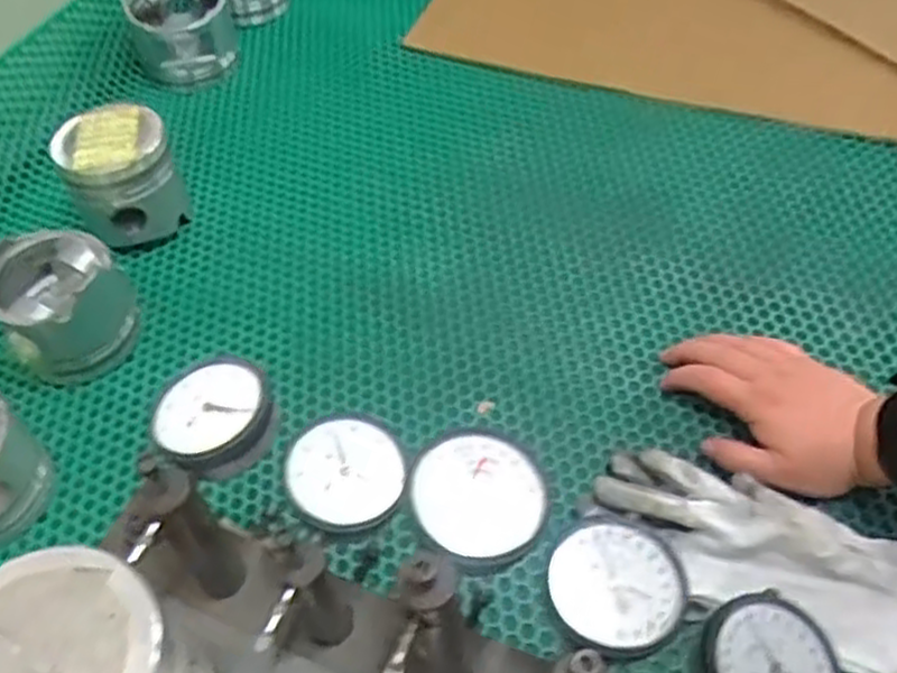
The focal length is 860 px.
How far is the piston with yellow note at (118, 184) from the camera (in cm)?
74.6
